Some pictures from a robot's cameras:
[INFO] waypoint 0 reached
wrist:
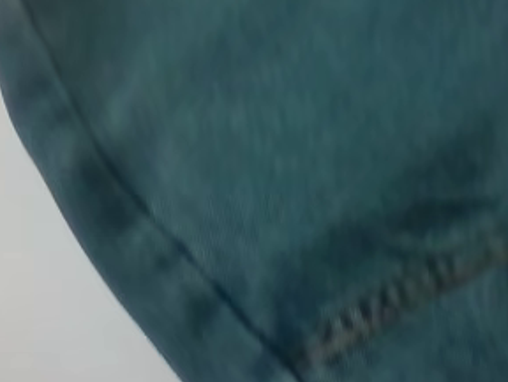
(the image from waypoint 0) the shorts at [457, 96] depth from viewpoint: 30.3 centimeters
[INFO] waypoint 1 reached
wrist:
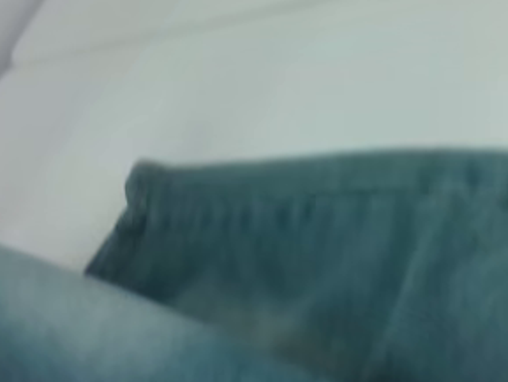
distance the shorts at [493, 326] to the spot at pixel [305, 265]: 11.8 centimeters
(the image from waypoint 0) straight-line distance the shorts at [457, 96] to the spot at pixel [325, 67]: 4.6 centimeters
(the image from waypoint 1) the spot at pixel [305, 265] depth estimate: 46.4 centimeters
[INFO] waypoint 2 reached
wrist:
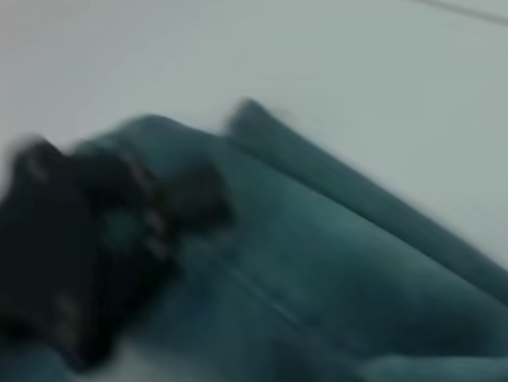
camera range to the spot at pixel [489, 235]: 46.0 centimeters
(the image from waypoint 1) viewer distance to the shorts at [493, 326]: 36.2 centimeters
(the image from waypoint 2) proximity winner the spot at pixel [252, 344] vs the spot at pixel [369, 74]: The spot at pixel [252, 344]
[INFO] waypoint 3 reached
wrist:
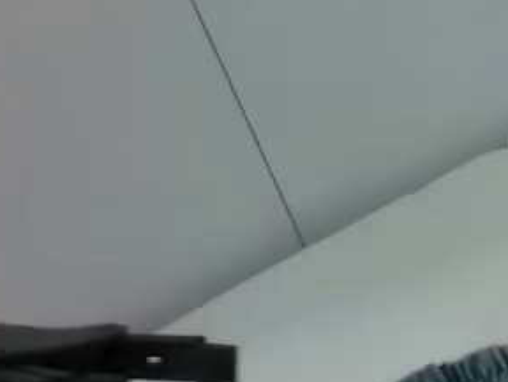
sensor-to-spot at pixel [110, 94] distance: 82.8 centimeters
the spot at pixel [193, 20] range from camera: 83.6 centimeters
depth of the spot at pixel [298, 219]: 90.6 centimeters
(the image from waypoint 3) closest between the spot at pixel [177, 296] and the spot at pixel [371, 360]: The spot at pixel [371, 360]
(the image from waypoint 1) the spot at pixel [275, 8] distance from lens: 66.5 centimeters
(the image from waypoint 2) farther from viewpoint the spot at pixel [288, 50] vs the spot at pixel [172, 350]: The spot at pixel [288, 50]
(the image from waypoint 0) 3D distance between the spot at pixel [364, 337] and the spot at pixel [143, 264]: 7.7 centimeters
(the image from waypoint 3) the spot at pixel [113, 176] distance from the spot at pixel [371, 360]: 28.8 centimeters
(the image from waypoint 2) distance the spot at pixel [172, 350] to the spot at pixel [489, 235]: 15.0 centimeters
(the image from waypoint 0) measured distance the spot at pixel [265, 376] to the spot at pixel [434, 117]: 8.8 centimeters
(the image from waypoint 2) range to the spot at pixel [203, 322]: 48.5 centimeters
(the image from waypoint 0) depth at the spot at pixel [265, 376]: 30.0 centimeters
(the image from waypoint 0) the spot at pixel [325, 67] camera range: 32.8 centimeters
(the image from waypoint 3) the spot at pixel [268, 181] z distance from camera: 88.9 centimeters
